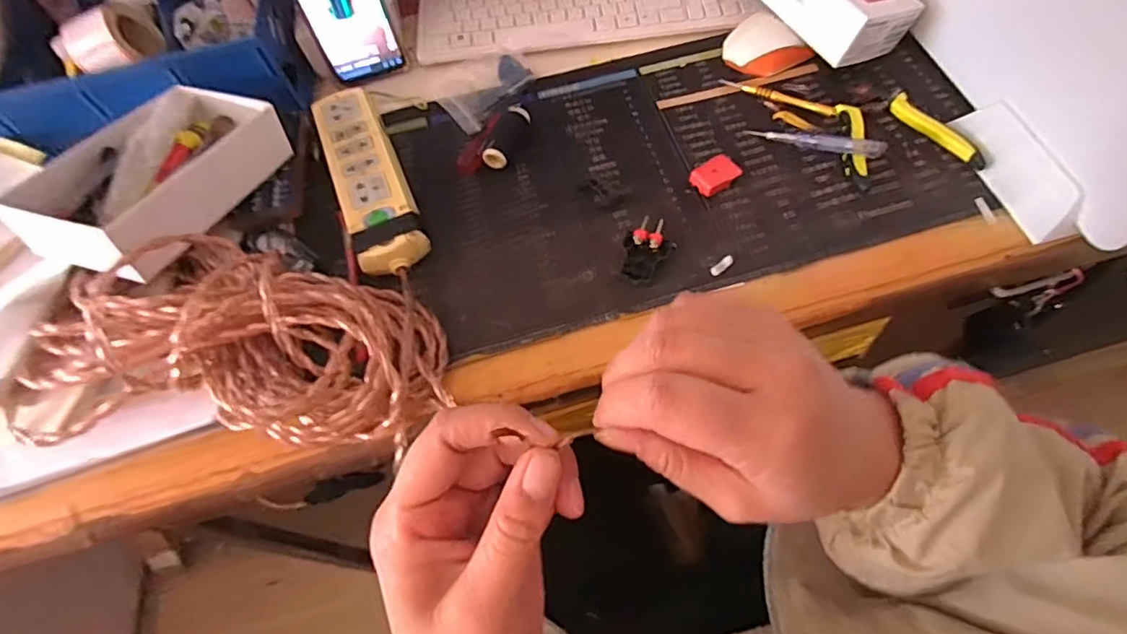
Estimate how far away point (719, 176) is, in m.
0.506
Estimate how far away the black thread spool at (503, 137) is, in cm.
54.0
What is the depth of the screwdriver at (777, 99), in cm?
56.5
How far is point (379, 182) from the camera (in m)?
0.498
